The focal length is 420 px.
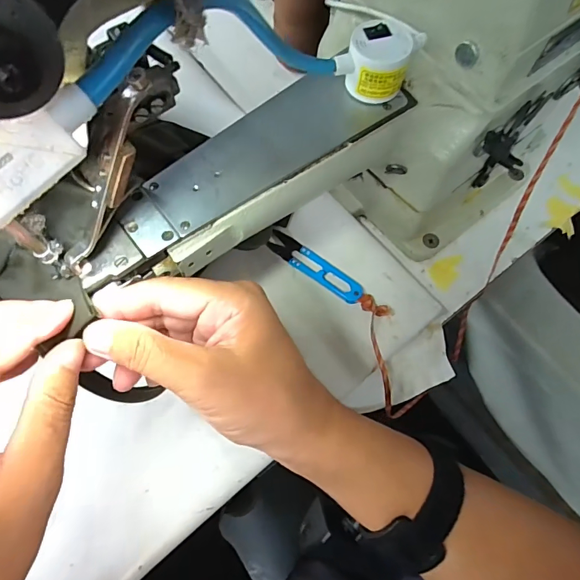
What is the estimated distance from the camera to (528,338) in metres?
0.571

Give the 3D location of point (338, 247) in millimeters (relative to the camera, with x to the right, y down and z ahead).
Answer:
(44, -39, 373)

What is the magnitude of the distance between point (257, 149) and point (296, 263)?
0.134 meters

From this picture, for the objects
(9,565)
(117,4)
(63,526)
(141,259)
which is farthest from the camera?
(63,526)

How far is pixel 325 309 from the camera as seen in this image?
0.354 meters

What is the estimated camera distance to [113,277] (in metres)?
0.221

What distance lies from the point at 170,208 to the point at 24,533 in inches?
6.49

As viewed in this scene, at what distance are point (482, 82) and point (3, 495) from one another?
323mm

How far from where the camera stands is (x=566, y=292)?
58.6 cm

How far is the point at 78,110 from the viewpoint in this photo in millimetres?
117

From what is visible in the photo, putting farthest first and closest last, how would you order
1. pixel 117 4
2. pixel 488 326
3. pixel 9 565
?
pixel 488 326
pixel 9 565
pixel 117 4

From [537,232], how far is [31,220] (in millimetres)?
417

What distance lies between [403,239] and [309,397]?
0.220 meters

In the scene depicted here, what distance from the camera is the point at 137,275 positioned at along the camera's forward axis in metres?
0.230

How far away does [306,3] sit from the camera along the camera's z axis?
0.404m

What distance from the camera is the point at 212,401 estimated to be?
19.5 cm

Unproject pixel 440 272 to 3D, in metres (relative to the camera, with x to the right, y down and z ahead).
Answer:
(0.141, -0.016, 0.388)

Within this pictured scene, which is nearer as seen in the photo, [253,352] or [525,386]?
[253,352]

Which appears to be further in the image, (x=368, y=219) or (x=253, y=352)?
(x=368, y=219)

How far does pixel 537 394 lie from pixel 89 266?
2.121 ft

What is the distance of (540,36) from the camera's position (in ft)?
0.756

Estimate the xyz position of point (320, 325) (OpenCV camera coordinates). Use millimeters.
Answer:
(26, 30, 352)

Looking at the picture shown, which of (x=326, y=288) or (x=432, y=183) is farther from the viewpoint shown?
(x=326, y=288)
